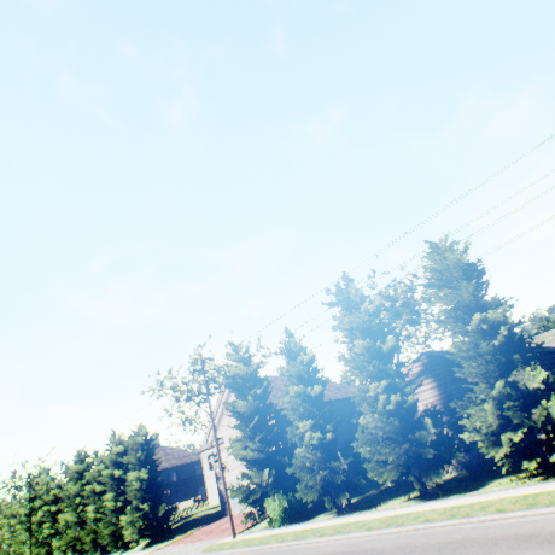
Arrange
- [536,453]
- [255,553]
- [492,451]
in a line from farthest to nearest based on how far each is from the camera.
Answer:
1. [255,553]
2. [492,451]
3. [536,453]

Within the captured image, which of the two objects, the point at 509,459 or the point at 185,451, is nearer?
the point at 509,459

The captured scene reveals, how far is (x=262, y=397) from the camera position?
27.3 metres

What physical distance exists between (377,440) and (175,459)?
64.1 meters

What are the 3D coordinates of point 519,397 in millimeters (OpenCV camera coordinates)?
(10178, 5120, 15321)

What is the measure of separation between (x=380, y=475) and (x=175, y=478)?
68360mm

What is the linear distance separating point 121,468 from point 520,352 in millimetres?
40807

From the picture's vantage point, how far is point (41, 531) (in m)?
52.7

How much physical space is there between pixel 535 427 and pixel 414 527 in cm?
581

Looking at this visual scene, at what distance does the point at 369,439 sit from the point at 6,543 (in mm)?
77363

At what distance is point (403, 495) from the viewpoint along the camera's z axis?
19.5 meters

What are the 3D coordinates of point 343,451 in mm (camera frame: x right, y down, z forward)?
(3872, 10206, 21751)

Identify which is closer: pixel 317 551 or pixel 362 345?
pixel 317 551

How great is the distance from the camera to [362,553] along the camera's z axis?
12.1 meters

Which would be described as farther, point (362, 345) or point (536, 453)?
point (362, 345)

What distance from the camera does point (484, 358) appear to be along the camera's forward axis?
15259 millimetres

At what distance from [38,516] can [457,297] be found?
67.7 m

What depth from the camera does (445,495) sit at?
1643 cm

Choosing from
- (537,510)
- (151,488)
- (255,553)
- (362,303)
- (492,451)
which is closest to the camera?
(537,510)

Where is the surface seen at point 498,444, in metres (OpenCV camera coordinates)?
(8.85, 6.74, 14.55)

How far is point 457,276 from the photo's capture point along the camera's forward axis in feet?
57.0

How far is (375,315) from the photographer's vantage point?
63.6ft

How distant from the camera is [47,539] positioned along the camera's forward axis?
172ft
